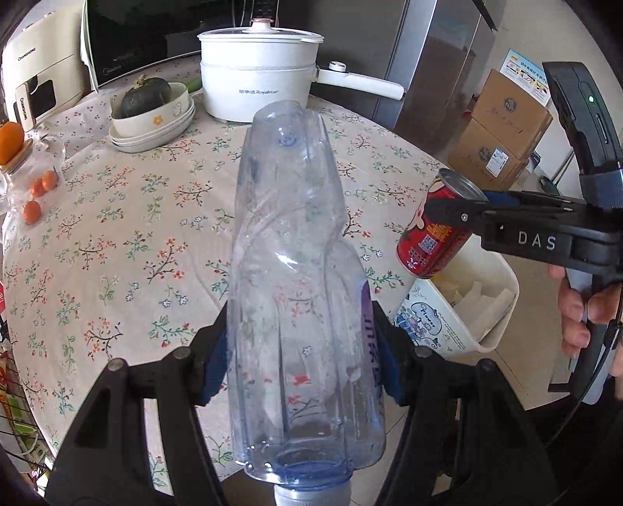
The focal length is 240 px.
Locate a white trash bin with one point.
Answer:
[502, 324]

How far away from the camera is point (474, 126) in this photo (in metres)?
0.816

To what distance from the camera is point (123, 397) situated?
0.156 ft

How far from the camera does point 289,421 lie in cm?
6.4

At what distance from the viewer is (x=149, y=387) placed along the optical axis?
0.198 ft

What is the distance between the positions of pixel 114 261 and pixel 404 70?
0.675 meters

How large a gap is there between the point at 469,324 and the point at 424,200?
319 mm

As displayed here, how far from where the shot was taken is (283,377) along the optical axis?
0.242ft

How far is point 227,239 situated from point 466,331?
351 millimetres

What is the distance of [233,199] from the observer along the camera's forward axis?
290mm

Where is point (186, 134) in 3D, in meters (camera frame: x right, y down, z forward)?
(-0.207, -0.199, 0.364)

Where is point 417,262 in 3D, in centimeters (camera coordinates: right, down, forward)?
(9.6, 1.5, 18.1)

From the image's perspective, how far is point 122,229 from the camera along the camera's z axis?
243mm

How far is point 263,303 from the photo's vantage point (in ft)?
0.298

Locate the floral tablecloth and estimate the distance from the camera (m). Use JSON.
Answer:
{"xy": [129, 234], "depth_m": 0.241}

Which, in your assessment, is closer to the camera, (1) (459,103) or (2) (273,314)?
(2) (273,314)

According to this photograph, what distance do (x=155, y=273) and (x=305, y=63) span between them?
39.5 cm

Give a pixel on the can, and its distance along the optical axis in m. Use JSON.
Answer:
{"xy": [432, 229], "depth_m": 0.160}

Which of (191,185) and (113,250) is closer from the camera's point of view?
(113,250)

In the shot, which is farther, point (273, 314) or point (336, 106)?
point (336, 106)
